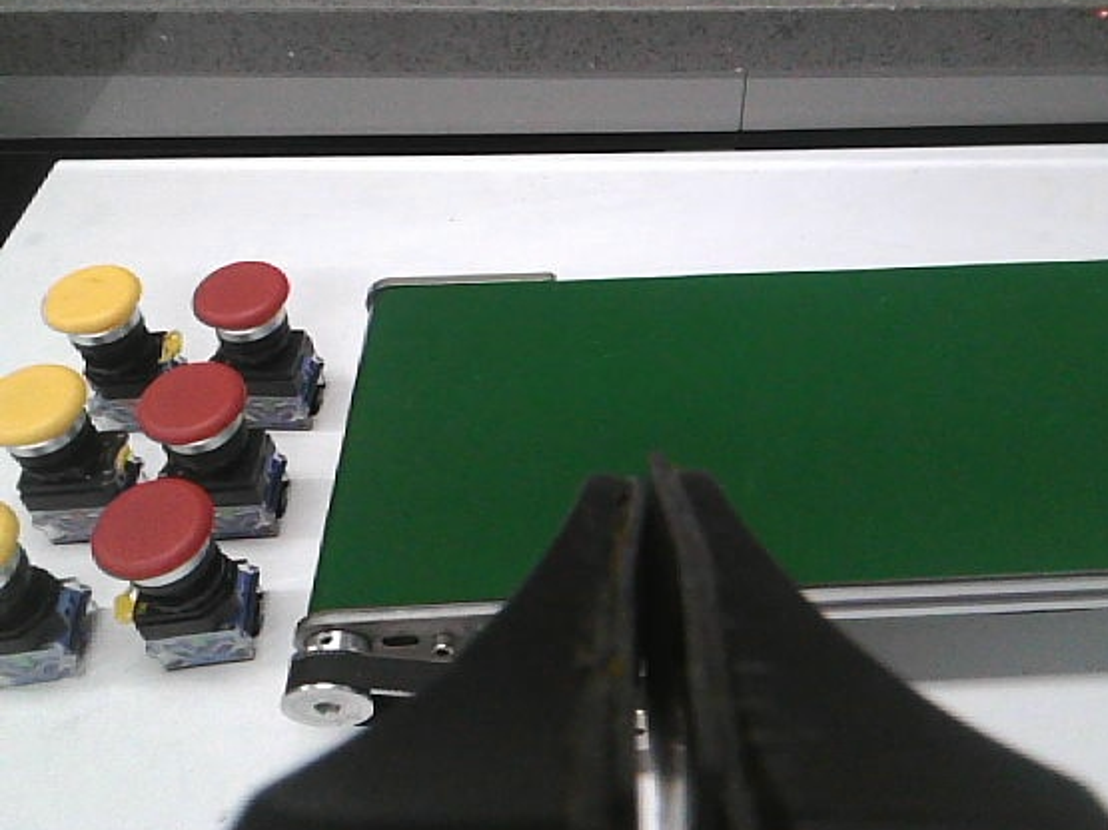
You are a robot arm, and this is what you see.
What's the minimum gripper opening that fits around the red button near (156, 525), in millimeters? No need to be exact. About 38 millimeters
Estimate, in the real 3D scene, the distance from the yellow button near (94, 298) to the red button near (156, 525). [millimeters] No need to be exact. About 124 millimeters
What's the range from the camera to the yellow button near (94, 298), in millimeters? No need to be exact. About 403 millimeters
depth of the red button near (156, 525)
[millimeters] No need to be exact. About 328 millimeters
